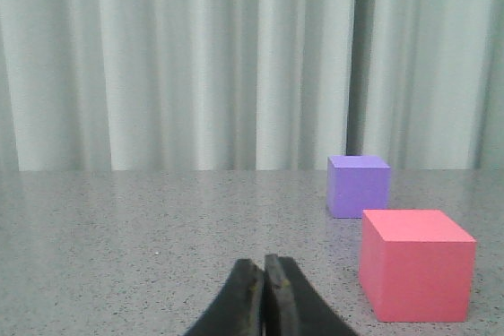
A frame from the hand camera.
**Question:** To grasp the red-pink cube at (x=418, y=255), what opening width is needed? (in cm) Tell me briefly.
**Answer:** That'd be about 8.1cm.

**Question:** How far is it from the red-pink cube at (x=418, y=255) over to the purple cube at (x=358, y=179)? (in cm) Tell me briefly.
**Answer:** Close to 20.1cm.

**Question:** Distance of the purple cube at (x=358, y=179) from the lens? (in cm) Tell me briefly.
**Answer:** Its depth is about 48.1cm.

**Question:** distance from camera to the red-pink cube at (x=418, y=255)? (in cm) Tell me briefly.
**Answer:** Depth: 28.7cm.

